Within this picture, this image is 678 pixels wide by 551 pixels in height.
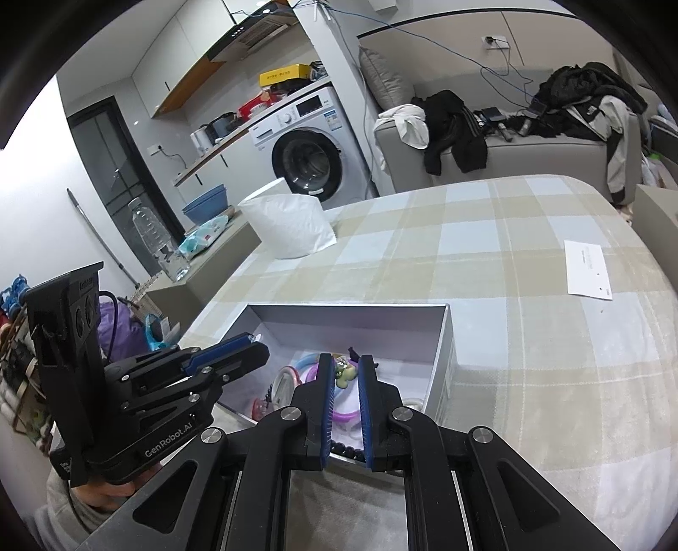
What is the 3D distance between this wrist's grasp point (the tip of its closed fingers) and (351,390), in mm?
76

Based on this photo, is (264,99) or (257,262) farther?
(264,99)

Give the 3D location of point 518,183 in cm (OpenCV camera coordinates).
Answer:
(29.0, -18.7, 34.2)

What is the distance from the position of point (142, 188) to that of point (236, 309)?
7.356 ft

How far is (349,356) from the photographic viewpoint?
0.21 meters

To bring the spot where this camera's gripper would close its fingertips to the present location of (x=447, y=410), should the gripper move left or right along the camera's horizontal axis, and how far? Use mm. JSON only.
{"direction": "right", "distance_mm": 66}

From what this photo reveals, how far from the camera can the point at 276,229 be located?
1.360 ft

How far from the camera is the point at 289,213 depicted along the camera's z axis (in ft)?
1.35

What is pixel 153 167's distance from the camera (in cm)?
165.4

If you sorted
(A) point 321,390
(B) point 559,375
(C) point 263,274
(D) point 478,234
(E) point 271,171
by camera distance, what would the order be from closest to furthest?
(A) point 321,390
(B) point 559,375
(D) point 478,234
(C) point 263,274
(E) point 271,171

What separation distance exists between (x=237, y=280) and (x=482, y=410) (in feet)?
1.47

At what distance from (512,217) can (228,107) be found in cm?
247.3

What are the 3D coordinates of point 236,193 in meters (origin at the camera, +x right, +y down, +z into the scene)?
(-0.842, -0.771, 1.761)

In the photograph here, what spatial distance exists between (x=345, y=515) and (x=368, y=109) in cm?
146.1

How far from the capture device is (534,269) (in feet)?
0.68

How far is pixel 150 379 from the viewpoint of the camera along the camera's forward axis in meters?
0.14

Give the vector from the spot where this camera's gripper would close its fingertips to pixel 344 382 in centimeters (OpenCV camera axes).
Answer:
(-0.3, 3.3, 6.9)

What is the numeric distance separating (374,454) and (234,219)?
778 mm

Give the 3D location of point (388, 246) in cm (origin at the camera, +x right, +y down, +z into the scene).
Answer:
(5.6, -6.4, 34.3)

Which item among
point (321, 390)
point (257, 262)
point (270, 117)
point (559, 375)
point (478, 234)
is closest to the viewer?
point (321, 390)

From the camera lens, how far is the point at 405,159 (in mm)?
1016

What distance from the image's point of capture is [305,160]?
1408 millimetres

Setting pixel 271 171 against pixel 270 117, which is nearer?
pixel 270 117

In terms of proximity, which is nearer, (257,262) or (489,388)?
(489,388)

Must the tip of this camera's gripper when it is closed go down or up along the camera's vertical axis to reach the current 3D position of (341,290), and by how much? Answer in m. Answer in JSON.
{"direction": "up", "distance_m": 0.041}

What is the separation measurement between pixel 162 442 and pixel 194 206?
2.482 feet

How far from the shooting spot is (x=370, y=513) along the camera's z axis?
11.9 cm
